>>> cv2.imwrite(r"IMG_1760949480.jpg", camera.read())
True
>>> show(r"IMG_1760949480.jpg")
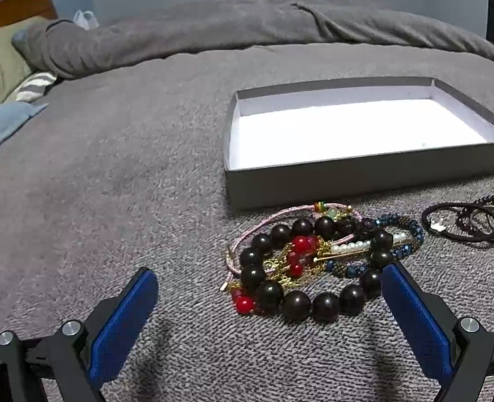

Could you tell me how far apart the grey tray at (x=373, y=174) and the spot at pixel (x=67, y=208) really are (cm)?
28.4 centimeters

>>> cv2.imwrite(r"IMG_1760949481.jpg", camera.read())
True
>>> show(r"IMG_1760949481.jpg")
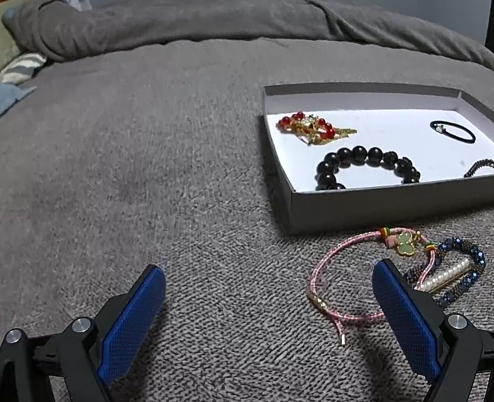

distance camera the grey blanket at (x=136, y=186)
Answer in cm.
22.0 centimeters

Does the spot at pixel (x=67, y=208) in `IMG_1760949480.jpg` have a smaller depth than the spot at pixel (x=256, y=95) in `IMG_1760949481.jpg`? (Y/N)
Y

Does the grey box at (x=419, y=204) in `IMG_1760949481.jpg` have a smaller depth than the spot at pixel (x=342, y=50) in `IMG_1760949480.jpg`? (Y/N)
Y

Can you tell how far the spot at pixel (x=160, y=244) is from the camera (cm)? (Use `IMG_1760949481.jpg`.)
17.1 centimeters

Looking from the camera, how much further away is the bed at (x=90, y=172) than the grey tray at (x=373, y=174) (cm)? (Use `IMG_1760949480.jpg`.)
10.4 centimeters

